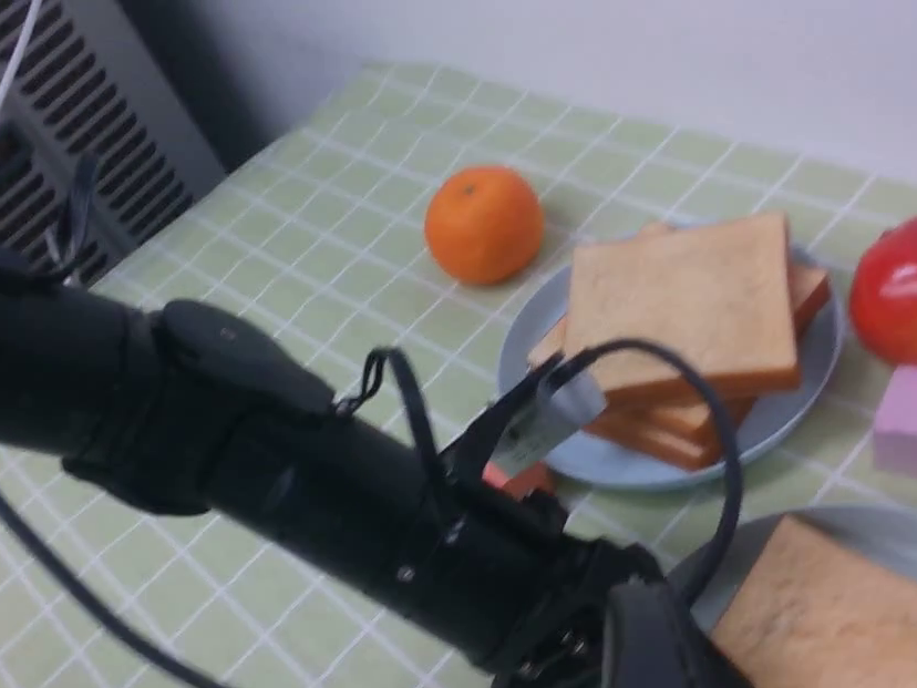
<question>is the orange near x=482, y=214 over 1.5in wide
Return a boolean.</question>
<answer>true</answer>
